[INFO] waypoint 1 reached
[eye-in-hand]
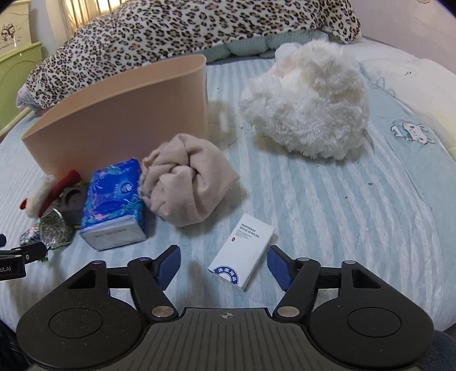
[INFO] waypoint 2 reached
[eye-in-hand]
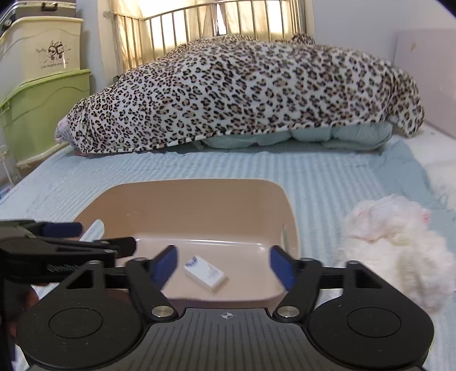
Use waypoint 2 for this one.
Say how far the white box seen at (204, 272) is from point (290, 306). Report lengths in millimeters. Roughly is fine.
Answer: About 250 millimetres.
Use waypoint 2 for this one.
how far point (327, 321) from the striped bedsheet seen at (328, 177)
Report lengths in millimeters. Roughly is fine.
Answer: Estimated: 511 millimetres.
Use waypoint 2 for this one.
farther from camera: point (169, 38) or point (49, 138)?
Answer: point (169, 38)
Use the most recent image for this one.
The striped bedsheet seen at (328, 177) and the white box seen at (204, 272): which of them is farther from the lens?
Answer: The striped bedsheet.
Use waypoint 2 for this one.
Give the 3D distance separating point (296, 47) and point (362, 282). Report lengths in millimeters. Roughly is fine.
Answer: Best guess: 745 millimetres.
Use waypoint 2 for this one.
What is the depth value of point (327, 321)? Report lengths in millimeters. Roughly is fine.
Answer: About 50 millimetres.
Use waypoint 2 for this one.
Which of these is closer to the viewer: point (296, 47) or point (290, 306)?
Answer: The closer one is point (290, 306).
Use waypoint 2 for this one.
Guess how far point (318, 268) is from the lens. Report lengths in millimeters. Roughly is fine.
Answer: The depth is 85 millimetres.
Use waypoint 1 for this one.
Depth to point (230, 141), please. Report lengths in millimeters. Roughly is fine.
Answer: Its depth is about 295 millimetres.
